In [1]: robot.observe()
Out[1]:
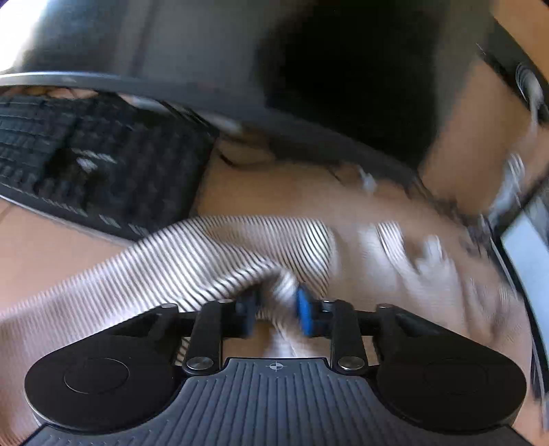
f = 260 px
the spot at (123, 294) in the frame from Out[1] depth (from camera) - 5.5 inches.
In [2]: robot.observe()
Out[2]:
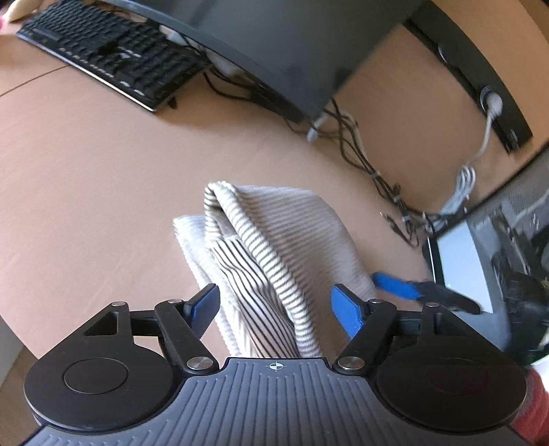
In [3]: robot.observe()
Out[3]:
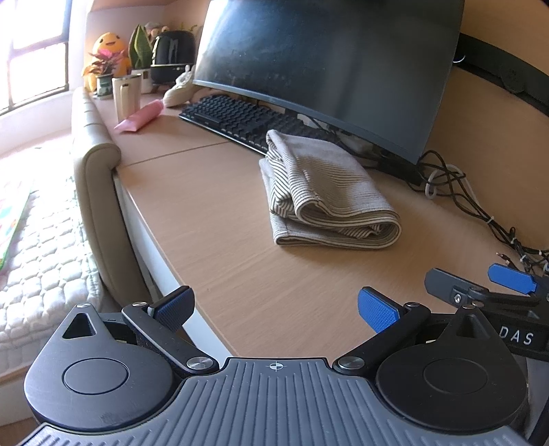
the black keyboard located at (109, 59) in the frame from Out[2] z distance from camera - 8.7 inches.
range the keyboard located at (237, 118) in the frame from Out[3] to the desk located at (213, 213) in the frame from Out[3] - 12.5 inches.
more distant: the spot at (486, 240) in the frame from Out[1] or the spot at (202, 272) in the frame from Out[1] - The spot at (486, 240) in the frame from Out[1].
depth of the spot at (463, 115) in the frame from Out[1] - 12.1 inches.
